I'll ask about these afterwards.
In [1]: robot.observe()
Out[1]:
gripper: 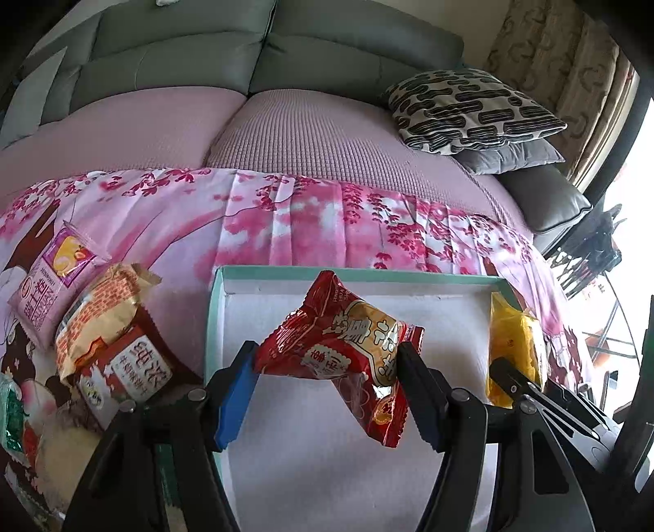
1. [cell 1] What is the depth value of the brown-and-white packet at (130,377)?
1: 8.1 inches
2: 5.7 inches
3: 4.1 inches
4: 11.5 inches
3
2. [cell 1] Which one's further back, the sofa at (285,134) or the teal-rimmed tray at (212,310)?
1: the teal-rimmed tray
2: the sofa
2
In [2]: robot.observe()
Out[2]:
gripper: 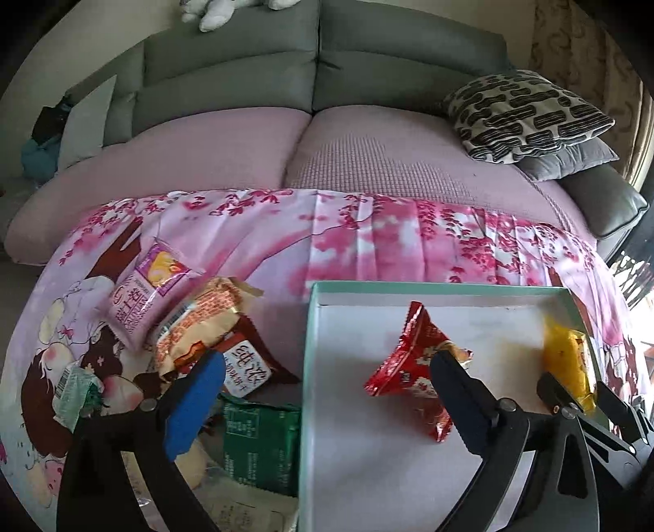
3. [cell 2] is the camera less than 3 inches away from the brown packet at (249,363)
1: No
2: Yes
1
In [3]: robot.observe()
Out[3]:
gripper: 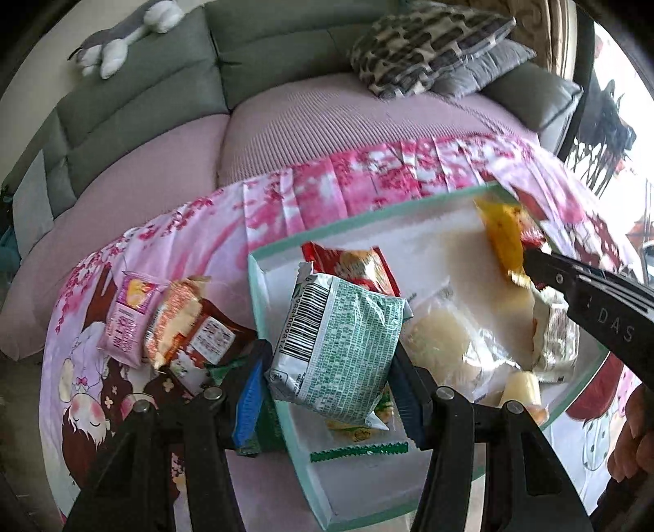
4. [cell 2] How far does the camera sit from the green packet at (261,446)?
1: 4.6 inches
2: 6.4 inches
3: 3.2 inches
1
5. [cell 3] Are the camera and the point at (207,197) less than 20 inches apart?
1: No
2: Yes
2
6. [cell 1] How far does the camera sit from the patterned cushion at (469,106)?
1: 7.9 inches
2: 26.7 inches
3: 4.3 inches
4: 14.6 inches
4
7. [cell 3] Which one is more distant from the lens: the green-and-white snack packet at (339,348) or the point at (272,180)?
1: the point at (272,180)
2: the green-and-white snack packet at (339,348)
1
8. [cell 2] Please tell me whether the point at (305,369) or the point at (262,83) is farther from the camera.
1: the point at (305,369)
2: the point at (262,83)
2
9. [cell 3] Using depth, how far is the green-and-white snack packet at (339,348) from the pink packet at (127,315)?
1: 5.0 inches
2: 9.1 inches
2
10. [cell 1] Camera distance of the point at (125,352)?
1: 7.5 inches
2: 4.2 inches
2
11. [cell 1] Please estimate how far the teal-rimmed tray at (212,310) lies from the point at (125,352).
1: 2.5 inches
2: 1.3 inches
1
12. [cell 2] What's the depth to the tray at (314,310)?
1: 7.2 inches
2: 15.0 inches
1
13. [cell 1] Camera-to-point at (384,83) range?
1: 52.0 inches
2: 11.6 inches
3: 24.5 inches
3
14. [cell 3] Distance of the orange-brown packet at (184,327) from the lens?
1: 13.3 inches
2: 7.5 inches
2
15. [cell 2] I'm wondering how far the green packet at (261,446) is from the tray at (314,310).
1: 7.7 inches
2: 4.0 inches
2
